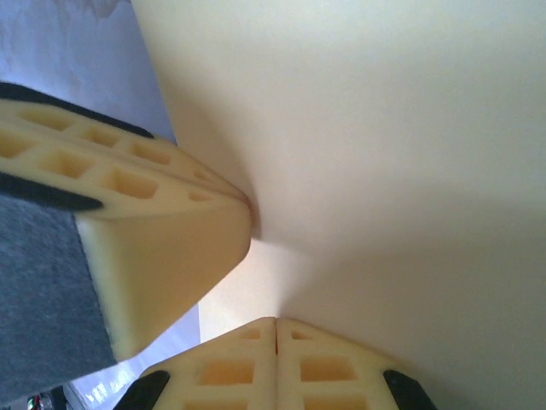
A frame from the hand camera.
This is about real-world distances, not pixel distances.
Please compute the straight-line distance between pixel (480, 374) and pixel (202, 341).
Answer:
9.0cm
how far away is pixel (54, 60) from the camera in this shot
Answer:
15.9cm
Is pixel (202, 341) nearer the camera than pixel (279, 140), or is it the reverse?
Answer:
pixel (279, 140)
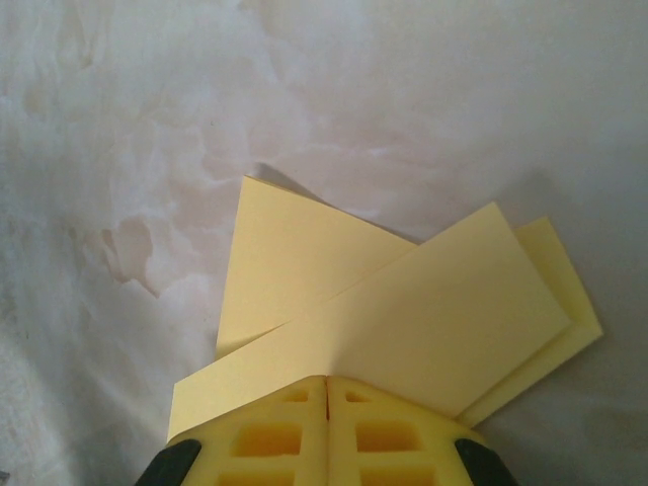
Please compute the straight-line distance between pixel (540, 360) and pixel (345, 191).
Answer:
4.8cm
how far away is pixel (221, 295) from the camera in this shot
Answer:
11.8cm
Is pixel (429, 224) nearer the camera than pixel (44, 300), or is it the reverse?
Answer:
pixel (429, 224)
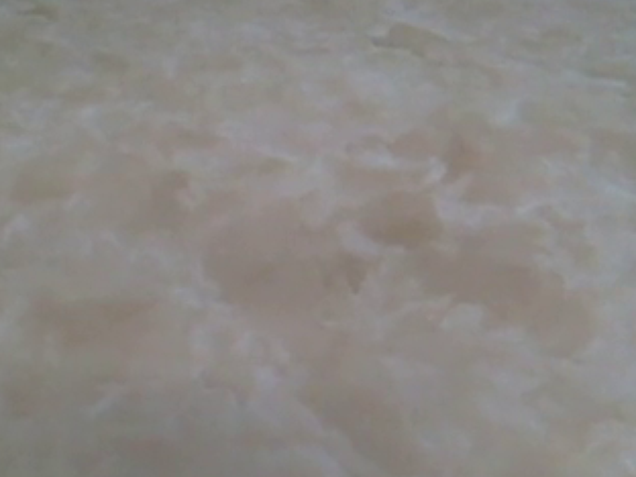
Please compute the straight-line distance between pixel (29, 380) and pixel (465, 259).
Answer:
19.6cm
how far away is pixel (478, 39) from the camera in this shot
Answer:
48.5cm
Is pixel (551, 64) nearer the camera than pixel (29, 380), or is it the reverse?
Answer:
pixel (29, 380)
